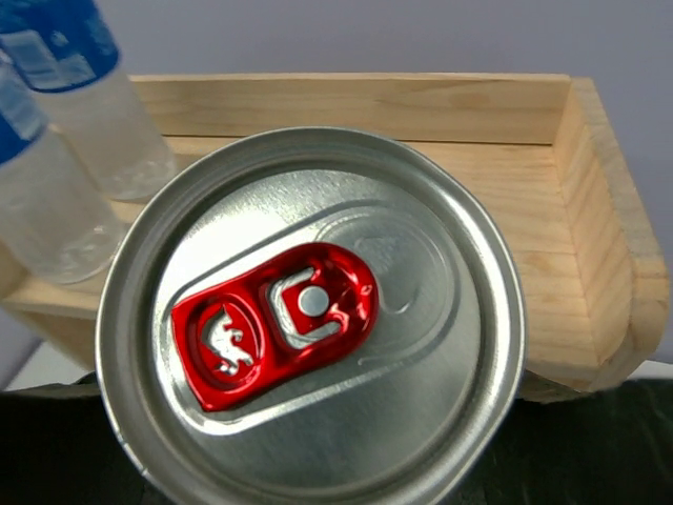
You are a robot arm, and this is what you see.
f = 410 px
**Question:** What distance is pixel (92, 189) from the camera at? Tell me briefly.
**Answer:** That's 0.265 m.

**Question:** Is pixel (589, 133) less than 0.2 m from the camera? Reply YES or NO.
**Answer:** NO

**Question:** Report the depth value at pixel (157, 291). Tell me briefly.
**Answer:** 0.084 m, roughly.

